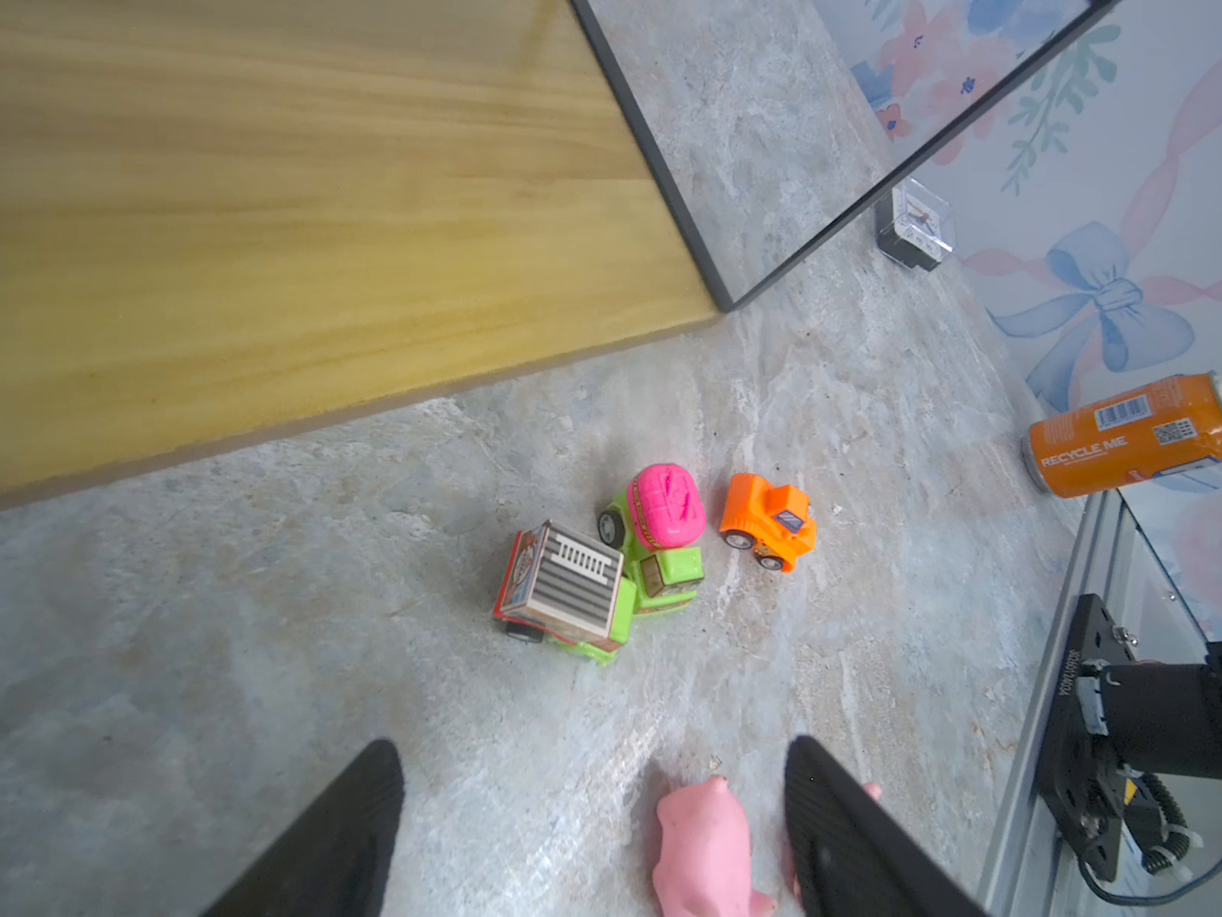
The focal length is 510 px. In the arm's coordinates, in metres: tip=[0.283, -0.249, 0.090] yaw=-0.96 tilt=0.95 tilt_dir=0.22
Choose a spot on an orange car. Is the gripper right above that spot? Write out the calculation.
Orange car: at (768, 520)
Spot straight below the gripper: (466, 736)
Error right in the image ≈ 0.122 m
Error up in the image ≈ 0.076 m
Image right, in the arm's axes = (cos(yaw), sin(yaw)) = (cos(-0.96), sin(-0.96)) = (0.574, -0.819)
Image up, in the arm's axes = (-sin(yaw), cos(yaw)) = (0.819, 0.574)
Move = error right × image right + error up × image up = 0.122 × (0.574, -0.819) + 0.076 × (0.819, 0.574) = (0.132, -0.056) m
Target = tip + move = (0.283, -0.249) + (0.132, -0.056) = (0.415, -0.305) m
Length of the move = √(0.132² + (-0.056)²) = 0.143 m
Lined up (within 0.02 m)? 0.143 ≥ 0.02, so no
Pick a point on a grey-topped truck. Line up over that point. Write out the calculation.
Grey-topped truck: at (566, 591)
Spot straight below the gripper: (466, 736)
Error right in the image ≈ 0.016 m
Error up in the image ≈ 0.038 m
Image right, in the arm's axes = (cos(yaw), sin(yaw)) = (cos(-0.96), sin(-0.96)) = (0.574, -0.819)
Image up, in the arm's axes = (-sin(yaw), cos(yaw)) = (0.819, 0.574)
Move = error right × image right + error up × image up = 0.016 × (0.574, -0.819) + 0.038 × (0.819, 0.574) = (0.040, 0.009) m
Target = tip + move = (0.283, -0.249) + (0.040, 0.009) = (0.323, -0.240) m
Length of the move = √(0.040² + 0.009²) = 0.041 m
Lined up already (within 0.02 m)? 0.041 ≥ 0.02, so no
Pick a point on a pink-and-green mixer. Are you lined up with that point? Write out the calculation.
Pink-and-green mixer: at (657, 516)
Spot straight below the gripper: (466, 736)
Error right in the image ≈ 0.054 m
Error up in the image ≈ 0.066 m
Image right, in the arm's axes = (cos(yaw), sin(yaw)) = (cos(-0.96), sin(-0.96)) = (0.574, -0.819)
Image up, in the arm's axes = (-sin(yaw), cos(yaw)) = (0.819, 0.574)
Move = error right × image right + error up × image up = 0.054 × (0.574, -0.819) + 0.066 × (0.819, 0.574) = (0.085, -0.006) m
Target = tip + move = (0.283, -0.249) + (0.085, -0.006) = (0.368, -0.255) m
Length of the move = √(0.085² + (-0.006)²) = 0.085 m
Lined up (within 0.02 m)? 0.085 ≥ 0.02, so no
